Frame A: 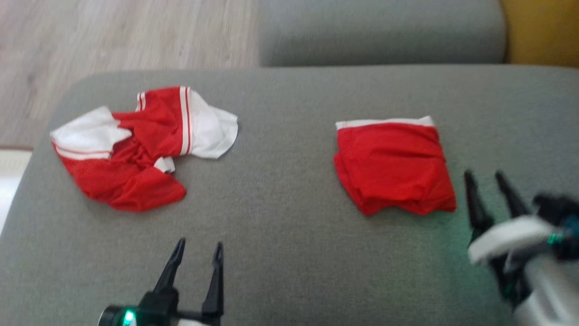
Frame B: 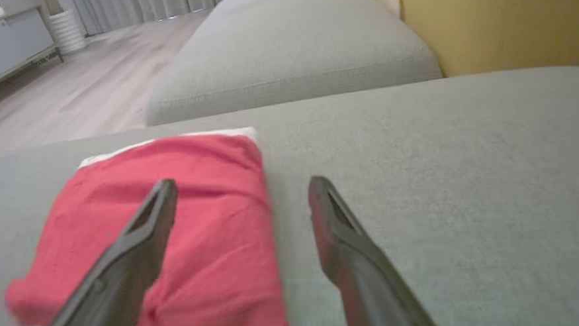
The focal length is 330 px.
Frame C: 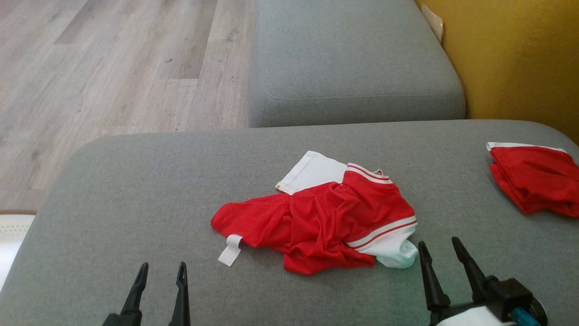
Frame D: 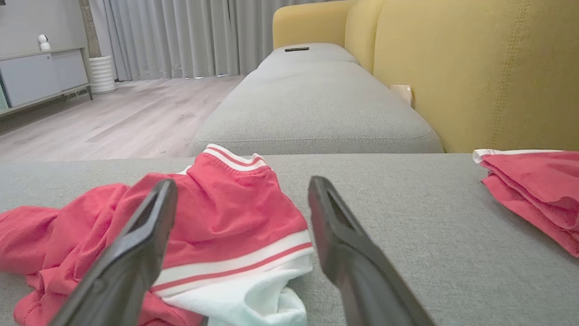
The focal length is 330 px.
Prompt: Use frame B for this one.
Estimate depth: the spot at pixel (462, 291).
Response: 18.3 centimetres

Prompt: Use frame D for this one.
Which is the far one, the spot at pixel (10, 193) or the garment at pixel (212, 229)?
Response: the spot at pixel (10, 193)

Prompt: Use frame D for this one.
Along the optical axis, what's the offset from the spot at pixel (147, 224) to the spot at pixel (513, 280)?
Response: 18.4 centimetres

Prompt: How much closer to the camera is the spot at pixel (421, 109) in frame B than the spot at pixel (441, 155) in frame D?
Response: 16.1 centimetres

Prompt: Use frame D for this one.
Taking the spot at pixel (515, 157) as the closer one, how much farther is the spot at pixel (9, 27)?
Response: 198.4 centimetres

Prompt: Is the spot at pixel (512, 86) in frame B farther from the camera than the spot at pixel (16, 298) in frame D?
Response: yes

